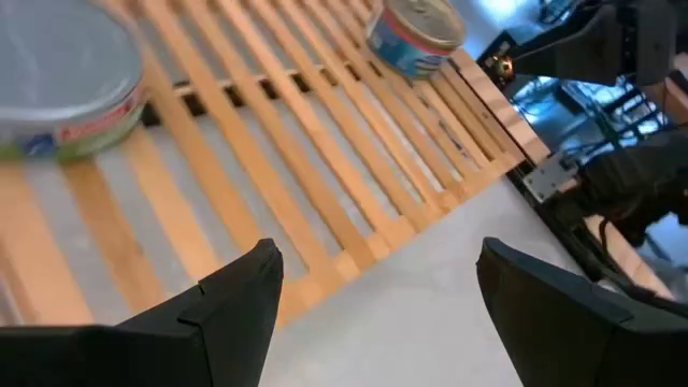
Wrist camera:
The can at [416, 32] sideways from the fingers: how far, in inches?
right by 1.9 in
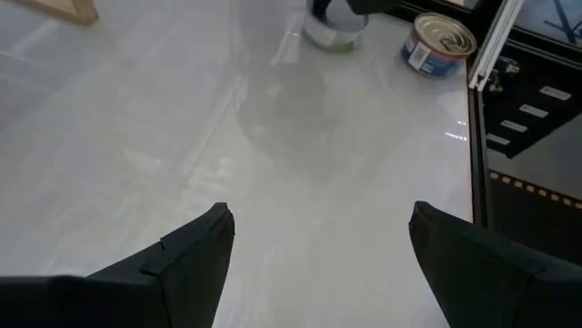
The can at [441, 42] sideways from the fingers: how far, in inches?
right by 7.0 in
